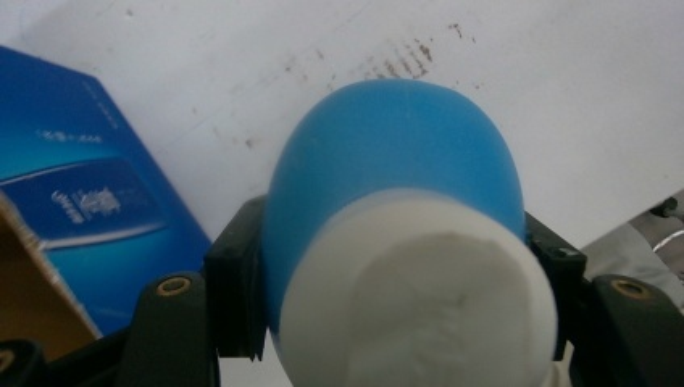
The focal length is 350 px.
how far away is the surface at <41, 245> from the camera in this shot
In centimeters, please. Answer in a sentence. The surface at <41, 245> has a depth from the camera of 17.4 centimeters.
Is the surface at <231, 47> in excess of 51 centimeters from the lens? No.
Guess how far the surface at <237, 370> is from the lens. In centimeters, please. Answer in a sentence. The distance between the lens and the surface at <237, 370> is 35.5 centimeters.
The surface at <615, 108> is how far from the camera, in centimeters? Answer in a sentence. The distance from the camera to the surface at <615, 108> is 32.0 centimeters.
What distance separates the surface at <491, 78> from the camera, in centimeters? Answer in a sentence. The surface at <491, 78> has a depth from the camera of 31.7 centimeters.
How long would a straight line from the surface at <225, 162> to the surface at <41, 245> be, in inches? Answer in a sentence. Between the surface at <225, 162> and the surface at <41, 245>, the distance is 6.6 inches.
